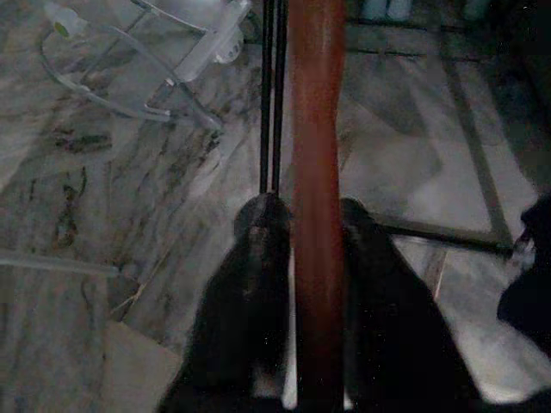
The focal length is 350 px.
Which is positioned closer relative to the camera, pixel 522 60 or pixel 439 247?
pixel 439 247

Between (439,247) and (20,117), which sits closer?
(439,247)

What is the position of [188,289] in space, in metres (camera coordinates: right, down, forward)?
(-0.196, 0.195, 0.778)

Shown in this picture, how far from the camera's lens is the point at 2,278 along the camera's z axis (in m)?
0.807

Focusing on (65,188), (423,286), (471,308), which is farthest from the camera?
(65,188)

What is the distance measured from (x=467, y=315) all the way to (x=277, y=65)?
62.3 cm

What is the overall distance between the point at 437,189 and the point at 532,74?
43.8cm

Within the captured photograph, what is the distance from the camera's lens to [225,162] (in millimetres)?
928

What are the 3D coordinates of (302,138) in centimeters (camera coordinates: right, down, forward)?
(0.5, -1.2, 6.8)

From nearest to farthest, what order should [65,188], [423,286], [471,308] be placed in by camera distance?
1. [423,286]
2. [471,308]
3. [65,188]

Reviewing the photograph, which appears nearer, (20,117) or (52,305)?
(52,305)

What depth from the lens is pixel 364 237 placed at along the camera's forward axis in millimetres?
73

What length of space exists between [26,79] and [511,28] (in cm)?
148.0

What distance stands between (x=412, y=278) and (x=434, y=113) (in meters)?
1.024

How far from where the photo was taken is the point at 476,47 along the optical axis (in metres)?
1.071

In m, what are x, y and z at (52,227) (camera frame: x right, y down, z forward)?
(-0.556, 0.063, 0.863)

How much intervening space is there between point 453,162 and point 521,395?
20.45 inches

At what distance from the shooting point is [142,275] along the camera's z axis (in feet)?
2.617

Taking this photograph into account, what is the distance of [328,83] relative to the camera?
0.068 meters

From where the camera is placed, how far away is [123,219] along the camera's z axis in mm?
865

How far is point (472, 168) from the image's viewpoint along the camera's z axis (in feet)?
2.882

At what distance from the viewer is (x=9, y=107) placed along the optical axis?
1051 mm

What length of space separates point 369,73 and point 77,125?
0.876 meters
